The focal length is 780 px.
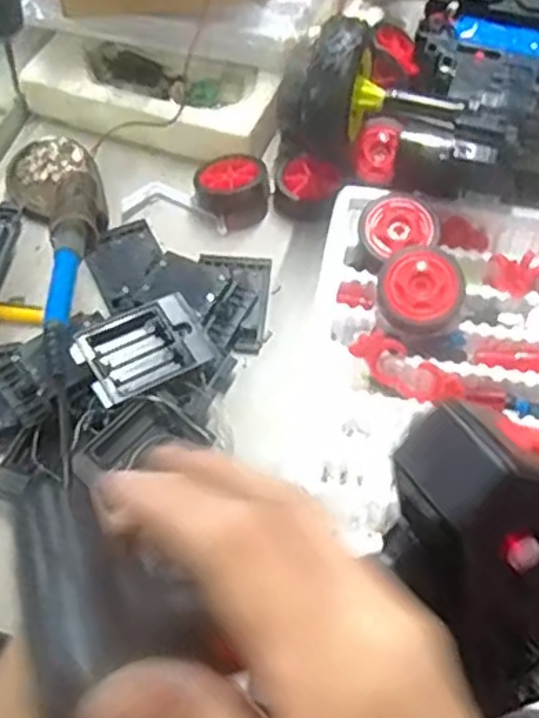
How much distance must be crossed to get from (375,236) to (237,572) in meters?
0.408

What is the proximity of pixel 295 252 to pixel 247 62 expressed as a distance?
0.586 ft

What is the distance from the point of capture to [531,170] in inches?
24.98

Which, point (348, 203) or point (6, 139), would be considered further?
point (6, 139)

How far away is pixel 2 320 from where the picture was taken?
565 millimetres

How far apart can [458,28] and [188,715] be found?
1.924ft

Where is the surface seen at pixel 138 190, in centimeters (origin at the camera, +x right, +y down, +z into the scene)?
(-10.2, -13.2, 62.7)

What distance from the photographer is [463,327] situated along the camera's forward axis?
522mm

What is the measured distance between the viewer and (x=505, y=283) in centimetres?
53.5

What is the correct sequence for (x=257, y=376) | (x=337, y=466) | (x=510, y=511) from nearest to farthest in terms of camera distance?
(x=510, y=511) → (x=337, y=466) → (x=257, y=376)

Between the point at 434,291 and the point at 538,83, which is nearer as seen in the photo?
the point at 434,291

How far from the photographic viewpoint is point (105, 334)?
1.664 ft

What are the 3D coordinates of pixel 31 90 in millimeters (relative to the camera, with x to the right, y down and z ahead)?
(-197, -223, 677)

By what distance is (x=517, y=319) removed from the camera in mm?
527

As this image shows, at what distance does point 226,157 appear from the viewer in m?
0.628

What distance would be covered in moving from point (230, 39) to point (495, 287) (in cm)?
30.2

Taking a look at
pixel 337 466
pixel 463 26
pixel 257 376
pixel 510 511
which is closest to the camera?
pixel 510 511

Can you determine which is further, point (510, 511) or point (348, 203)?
point (348, 203)

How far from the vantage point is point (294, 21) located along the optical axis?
2.074ft

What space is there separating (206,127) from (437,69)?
0.596 feet

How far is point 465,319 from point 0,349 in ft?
1.052

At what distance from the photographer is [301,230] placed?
614 mm

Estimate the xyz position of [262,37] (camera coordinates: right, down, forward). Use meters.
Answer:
(-0.004, -0.259, 0.642)
